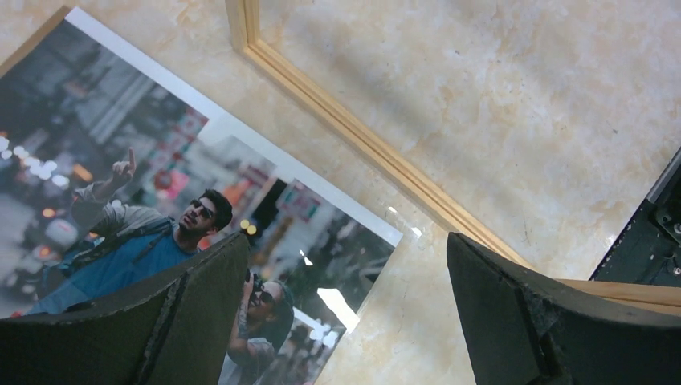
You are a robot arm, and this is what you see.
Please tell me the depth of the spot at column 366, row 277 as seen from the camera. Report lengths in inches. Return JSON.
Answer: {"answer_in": 14}
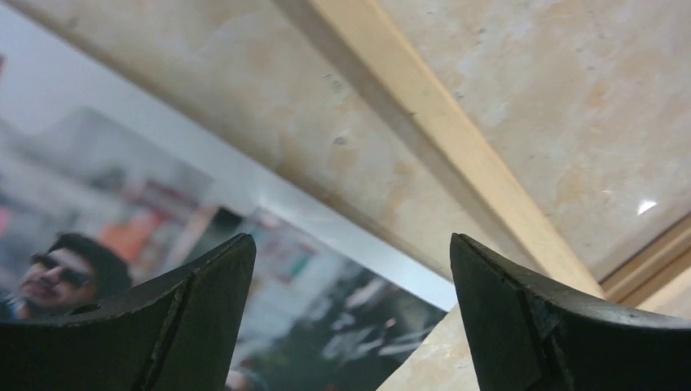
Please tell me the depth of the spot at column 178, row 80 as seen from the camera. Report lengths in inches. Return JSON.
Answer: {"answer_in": 6}
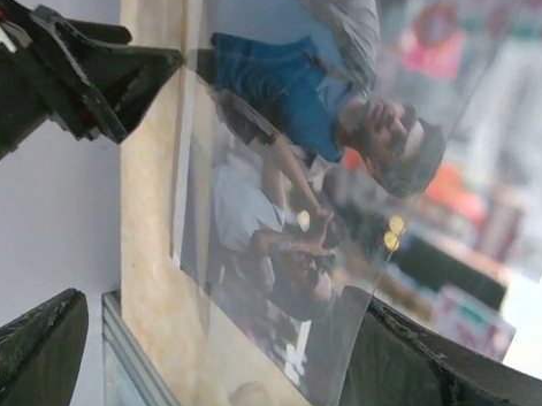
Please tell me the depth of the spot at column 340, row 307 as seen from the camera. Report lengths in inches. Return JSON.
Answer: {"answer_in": 11}
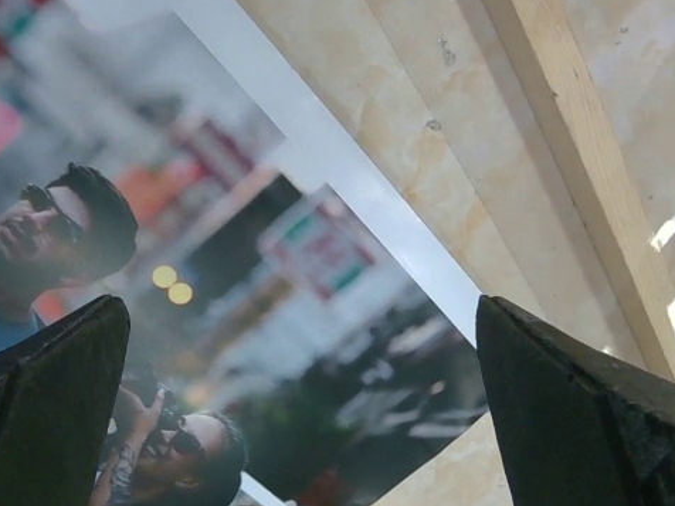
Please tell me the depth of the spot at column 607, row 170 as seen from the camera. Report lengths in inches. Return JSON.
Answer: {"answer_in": 9}
